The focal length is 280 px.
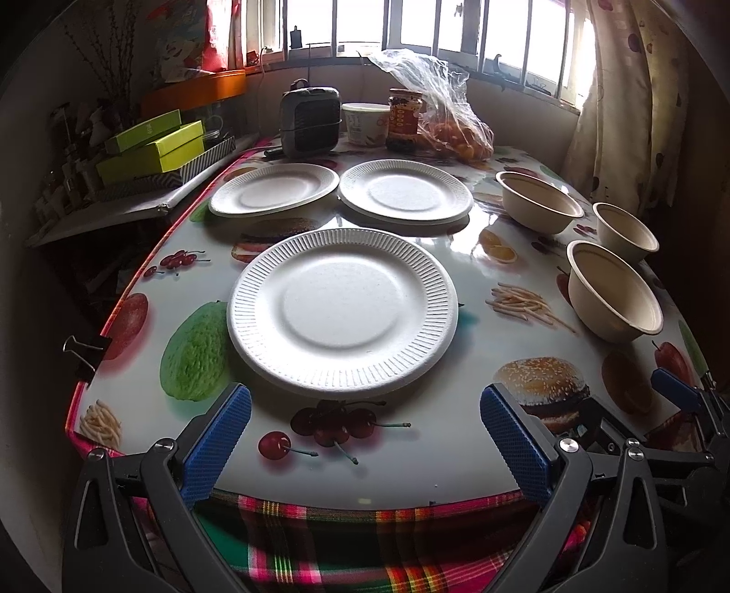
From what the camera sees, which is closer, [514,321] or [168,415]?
[168,415]

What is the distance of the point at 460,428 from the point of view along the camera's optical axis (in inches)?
5.94

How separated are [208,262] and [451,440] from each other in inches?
10.41

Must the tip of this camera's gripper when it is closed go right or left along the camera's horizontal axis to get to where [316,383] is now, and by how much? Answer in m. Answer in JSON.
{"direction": "left", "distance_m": 0.027}

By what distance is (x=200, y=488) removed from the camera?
6.1 centimetres

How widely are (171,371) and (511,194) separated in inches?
15.23

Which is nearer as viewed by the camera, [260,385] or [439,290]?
[260,385]

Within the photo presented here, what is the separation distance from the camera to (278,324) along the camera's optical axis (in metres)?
0.200

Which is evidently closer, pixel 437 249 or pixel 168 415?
pixel 168 415

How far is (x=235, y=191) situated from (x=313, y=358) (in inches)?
11.68

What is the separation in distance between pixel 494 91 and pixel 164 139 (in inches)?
33.14

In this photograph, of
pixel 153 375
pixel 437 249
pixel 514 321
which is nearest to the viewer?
pixel 153 375

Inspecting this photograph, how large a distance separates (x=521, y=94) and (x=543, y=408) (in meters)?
0.879

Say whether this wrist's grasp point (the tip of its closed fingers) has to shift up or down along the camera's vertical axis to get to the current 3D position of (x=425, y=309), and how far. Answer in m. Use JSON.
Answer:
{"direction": "up", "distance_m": 0.033}

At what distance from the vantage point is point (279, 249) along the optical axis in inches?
9.79

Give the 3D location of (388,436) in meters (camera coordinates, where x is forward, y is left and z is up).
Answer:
(0.148, -0.014, -0.074)

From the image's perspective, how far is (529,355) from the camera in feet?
0.610

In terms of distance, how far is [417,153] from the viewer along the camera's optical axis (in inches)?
20.02

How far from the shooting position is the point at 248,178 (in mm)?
371

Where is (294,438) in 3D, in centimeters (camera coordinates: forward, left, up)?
(14.6, 4.0, -7.6)

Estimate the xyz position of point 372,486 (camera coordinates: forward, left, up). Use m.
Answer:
(0.129, -0.005, -0.096)

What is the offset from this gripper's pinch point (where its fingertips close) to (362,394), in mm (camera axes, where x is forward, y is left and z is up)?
(25, 0, -16)

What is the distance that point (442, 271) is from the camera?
8.91 inches

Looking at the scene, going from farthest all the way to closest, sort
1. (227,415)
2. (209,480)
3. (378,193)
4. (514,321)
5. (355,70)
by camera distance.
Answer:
(355,70)
(378,193)
(514,321)
(227,415)
(209,480)

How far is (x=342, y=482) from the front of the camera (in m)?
0.130

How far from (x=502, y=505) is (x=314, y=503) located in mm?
106

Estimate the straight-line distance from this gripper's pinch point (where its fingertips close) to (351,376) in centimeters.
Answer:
3.8
